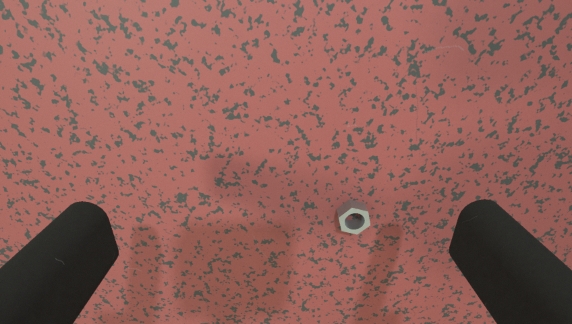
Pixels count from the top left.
<question>Left or right of the gripper: the nut?</question>
<answer>right</answer>
<question>Left or right of the gripper: the point at x=454, y=82?</question>
<answer>right</answer>
<question>Left or right of the gripper: the point at x=152, y=179?</question>
<answer>left</answer>
<question>Left or right of the gripper: the point at x=234, y=157?</question>
<answer>left</answer>
<question>Determine if the end effector, advanced 60 mm along its pointing direction, would still be short of the nut.</question>
<answer>nope</answer>
<question>Along the gripper's pointing direction, how far is the fingertip plane from the point at x=454, y=82?</question>
<answer>46 mm</answer>
<question>how far is the point at x=454, y=82 off the gripper line vertically in the hand cam</question>
<answer>32 mm up</answer>
